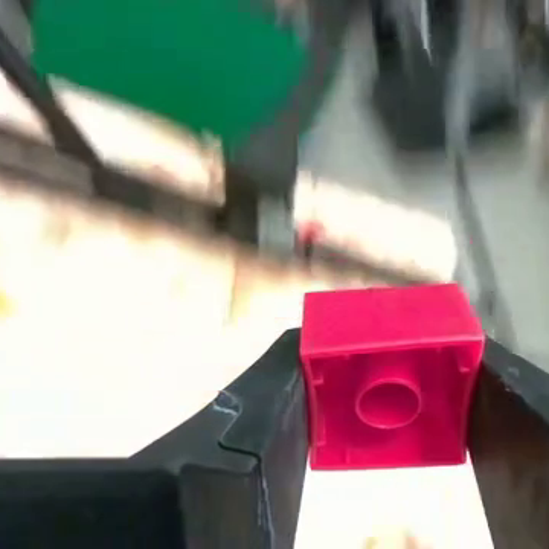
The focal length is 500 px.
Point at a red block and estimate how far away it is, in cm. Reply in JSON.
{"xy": [389, 337], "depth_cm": 9.0}
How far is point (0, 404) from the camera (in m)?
0.408
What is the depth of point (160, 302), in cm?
53.7
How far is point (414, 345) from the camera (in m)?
0.089
